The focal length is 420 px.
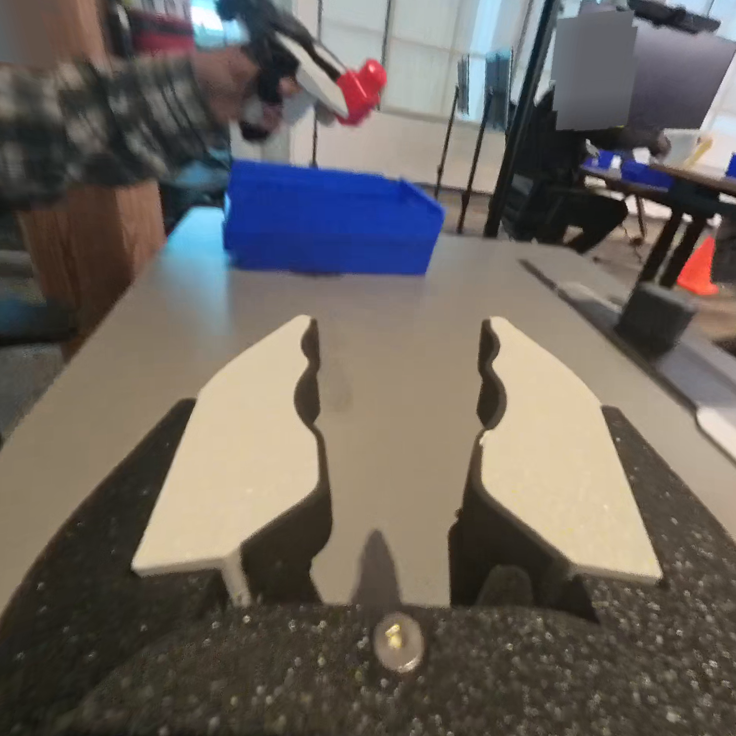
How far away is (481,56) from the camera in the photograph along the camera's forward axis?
4450 mm

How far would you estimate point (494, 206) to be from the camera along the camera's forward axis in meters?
1.382

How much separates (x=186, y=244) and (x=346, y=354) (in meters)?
0.343

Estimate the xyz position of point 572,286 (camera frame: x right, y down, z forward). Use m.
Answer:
(0.349, -0.140, 0.678)

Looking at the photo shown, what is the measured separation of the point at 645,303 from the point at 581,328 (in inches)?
3.62

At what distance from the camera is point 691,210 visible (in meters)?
2.074

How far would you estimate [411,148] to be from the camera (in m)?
4.847

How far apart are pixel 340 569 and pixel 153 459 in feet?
0.632

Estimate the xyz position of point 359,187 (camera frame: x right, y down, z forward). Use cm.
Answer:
(-1.2, -31.5, 72.1)

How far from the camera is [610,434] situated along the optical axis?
0.081 meters

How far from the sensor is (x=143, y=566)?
64mm

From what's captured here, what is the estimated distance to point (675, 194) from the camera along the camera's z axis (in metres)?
1.884

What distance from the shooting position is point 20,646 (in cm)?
5.7

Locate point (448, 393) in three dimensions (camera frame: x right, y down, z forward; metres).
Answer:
(0.078, 0.023, 0.394)

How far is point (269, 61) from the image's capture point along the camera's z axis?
0.401 meters

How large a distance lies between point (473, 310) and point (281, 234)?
0.268 metres

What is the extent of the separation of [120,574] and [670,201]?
2.777 metres
